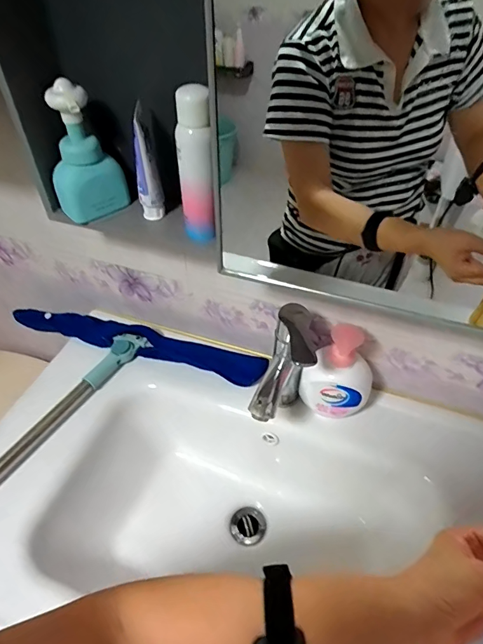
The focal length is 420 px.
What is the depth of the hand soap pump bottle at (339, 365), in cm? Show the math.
Edge pixels: (339, 323), (339, 418)
Actual size ≈ 13.7 cm
Apparent size = 418 − 323 = 95 px
Depth = focal length × actual size / apparent size = 420 × 13.7 / 95 = 60.6 cm
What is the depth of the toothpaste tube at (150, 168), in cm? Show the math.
Edge pixels: (137, 101), (157, 220)
Actual size ≈ 14.2 cm
Apparent size = √((157 − 137)² + (220 − 101)²) = 121 px
Depth = focal length × actual size / apparent size = 420 × 14.2 / 121 = 49.3 cm
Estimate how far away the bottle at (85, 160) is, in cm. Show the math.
Edge pixels: (55, 80), (107, 216)
Actual size ≈ 17.3 cm
Apparent size = √((107 − 55)² + (216 − 80)²) = 146 px
Depth = focal length × actual size / apparent size = 420 × 17.3 / 146 = 49.8 cm
